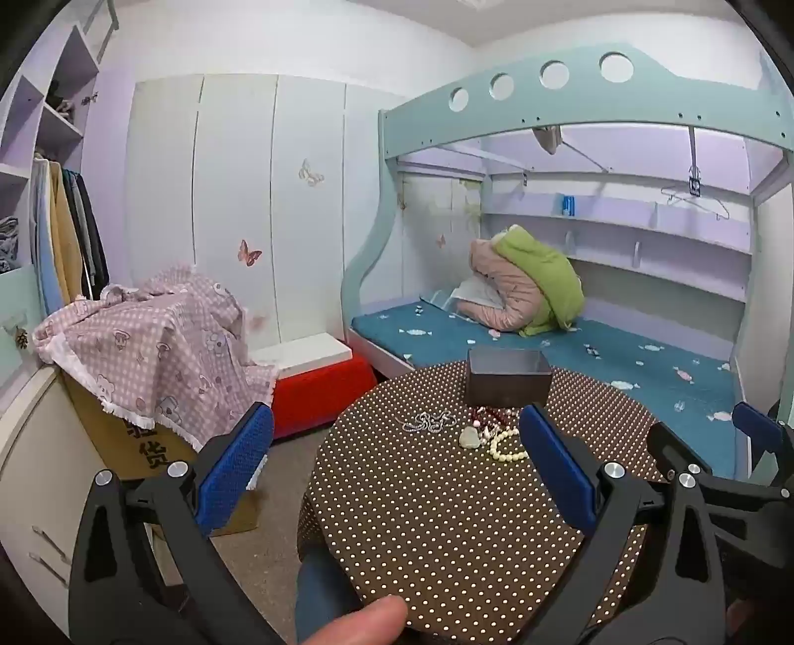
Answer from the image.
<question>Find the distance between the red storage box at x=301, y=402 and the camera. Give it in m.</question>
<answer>1.297</answer>
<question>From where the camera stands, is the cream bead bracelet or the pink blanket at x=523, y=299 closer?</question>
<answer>cream bead bracelet</answer>
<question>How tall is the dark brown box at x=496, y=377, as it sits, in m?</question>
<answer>0.065</answer>
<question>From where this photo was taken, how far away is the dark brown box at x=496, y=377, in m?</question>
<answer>0.463</answer>
